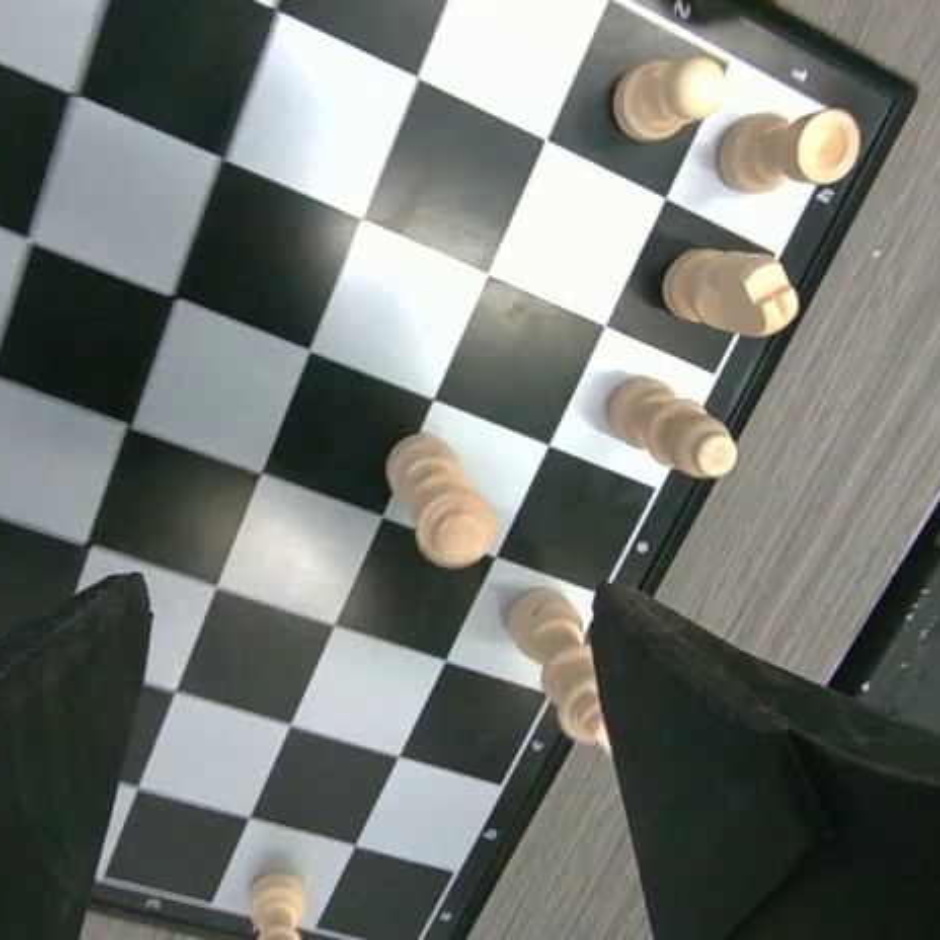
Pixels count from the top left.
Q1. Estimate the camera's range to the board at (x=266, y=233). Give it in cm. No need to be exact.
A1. 19 centimetres.

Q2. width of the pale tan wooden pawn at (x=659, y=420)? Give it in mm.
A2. 14 millimetres.

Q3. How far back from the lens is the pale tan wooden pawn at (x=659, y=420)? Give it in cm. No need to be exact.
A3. 19 centimetres.

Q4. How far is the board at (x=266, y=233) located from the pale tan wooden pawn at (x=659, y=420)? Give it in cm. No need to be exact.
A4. 10 centimetres.

